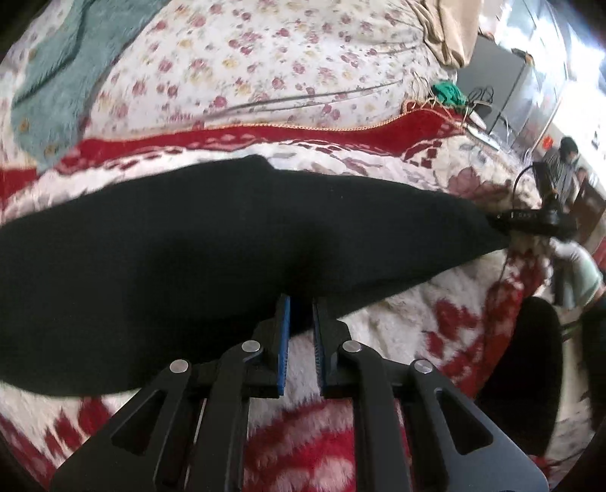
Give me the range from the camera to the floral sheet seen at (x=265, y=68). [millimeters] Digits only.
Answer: 342
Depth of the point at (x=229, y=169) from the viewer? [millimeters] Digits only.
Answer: 155
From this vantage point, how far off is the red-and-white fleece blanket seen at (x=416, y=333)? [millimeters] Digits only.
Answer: 152
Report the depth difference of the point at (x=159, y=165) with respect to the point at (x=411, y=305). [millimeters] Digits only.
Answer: 55
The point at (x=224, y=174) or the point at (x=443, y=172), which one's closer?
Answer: point at (x=224, y=174)
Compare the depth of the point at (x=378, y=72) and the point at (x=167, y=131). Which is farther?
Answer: point at (x=378, y=72)
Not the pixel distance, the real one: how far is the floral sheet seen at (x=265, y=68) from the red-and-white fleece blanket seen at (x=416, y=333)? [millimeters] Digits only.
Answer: 471
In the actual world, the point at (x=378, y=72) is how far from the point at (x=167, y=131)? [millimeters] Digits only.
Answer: 505
